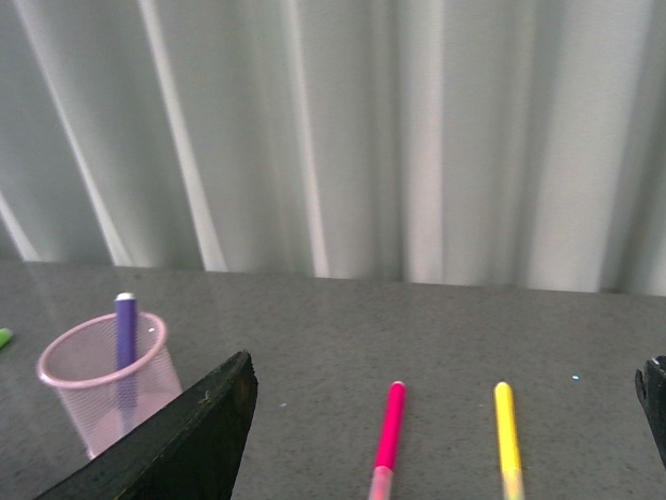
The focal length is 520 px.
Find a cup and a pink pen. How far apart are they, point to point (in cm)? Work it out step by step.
Cup: pixel (109, 392), depth ≈ 35.1 cm
Pink pen: pixel (387, 434), depth ≈ 41.7 cm
Difference across the image ≈ 20.0 cm
Depth difference = 41.7 - 35.1 = 6.6 cm
Total distance = √(difference across the image² + depth difference²) = √(20.0² + 6.6²) = 21.1 cm
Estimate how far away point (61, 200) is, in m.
0.674
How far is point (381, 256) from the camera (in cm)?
66.1
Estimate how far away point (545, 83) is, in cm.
51.8
